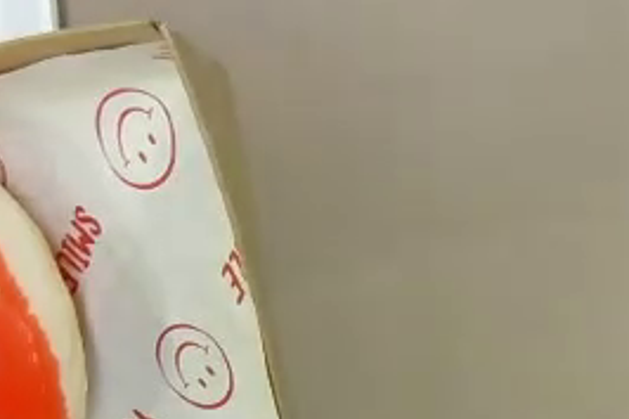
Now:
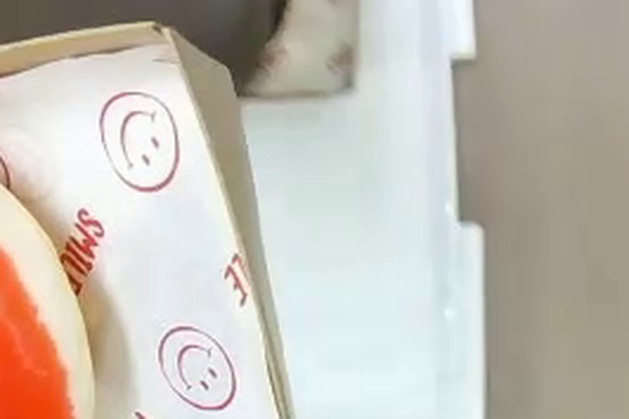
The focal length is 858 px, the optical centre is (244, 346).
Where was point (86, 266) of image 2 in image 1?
moved
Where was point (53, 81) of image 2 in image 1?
moved
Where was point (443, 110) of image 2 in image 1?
out of view
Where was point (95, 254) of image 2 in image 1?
moved
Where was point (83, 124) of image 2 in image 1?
moved
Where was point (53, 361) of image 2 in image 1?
moved
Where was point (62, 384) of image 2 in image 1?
moved
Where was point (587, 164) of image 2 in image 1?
out of view
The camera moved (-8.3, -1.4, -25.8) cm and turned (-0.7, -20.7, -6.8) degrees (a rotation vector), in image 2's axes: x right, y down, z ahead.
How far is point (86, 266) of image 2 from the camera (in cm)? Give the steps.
In image 1: it moved, so can't triangulate
Estimated depth ≈ 16.7 cm
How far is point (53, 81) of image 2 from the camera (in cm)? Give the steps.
In image 1: it moved, so can't triangulate
Estimated depth ≈ 15.4 cm
